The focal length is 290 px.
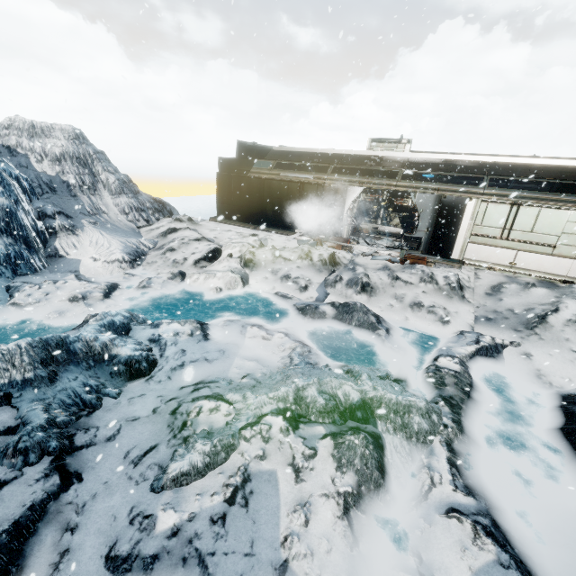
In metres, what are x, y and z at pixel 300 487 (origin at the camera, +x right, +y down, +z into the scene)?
(0.18, 2.91, 4.21)

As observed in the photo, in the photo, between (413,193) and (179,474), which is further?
(413,193)

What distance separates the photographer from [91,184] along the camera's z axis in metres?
15.2

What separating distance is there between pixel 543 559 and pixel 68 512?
20.9ft

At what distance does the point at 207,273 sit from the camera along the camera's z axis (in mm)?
11422

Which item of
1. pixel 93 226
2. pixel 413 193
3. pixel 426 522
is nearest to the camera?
pixel 426 522

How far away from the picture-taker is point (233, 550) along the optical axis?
3.53 metres

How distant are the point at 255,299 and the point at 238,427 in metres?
6.28

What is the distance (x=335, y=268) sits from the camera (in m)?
12.3

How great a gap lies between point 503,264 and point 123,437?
1456 centimetres

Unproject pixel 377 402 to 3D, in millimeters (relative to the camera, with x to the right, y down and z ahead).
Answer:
(1762, 2258, 5668)

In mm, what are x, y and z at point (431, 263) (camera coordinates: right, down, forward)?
(6067, -1046, 12172)

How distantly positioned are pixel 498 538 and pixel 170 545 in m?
4.24

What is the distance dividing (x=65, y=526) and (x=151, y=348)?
374 centimetres

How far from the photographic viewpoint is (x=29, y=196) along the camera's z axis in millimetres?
12766

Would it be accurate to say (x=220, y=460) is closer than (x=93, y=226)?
Yes

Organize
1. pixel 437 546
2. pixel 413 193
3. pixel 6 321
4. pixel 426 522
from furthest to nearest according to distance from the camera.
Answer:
pixel 413 193 → pixel 6 321 → pixel 426 522 → pixel 437 546

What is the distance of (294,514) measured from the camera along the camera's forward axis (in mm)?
3916

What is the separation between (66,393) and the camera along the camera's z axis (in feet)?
17.2

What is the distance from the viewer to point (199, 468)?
14.1ft

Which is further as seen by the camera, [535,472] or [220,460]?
[535,472]

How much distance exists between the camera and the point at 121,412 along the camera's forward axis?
5266 millimetres

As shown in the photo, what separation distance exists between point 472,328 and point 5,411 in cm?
1149
